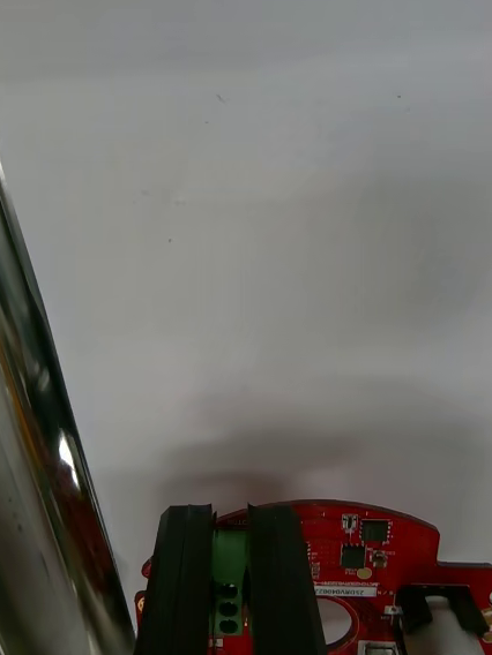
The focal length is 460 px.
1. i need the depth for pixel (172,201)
10.1 cm.
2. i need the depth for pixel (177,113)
9.5 cm.
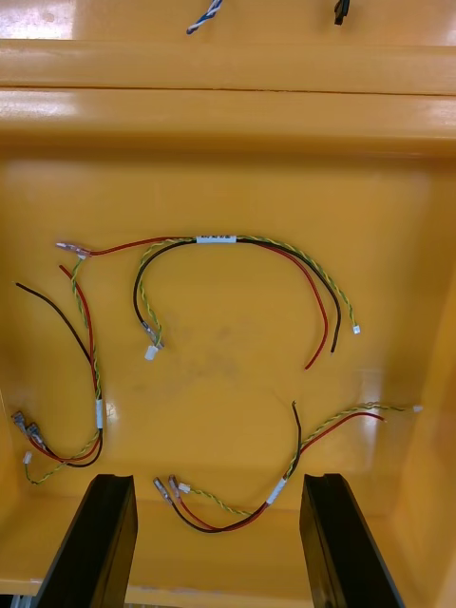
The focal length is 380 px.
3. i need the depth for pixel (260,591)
25.0 cm.
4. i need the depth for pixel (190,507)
30.0 cm.
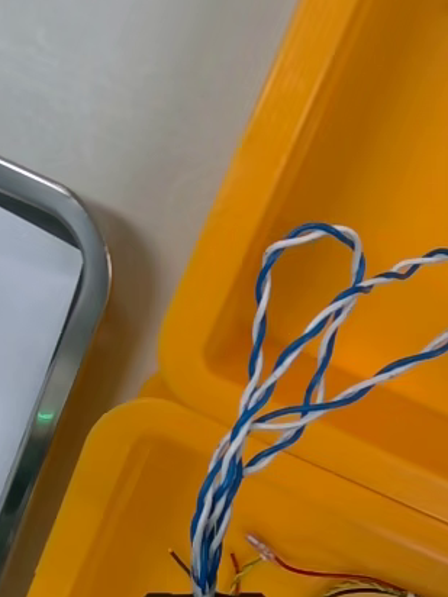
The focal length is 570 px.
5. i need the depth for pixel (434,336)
25.6 cm.
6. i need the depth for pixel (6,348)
27.5 cm.
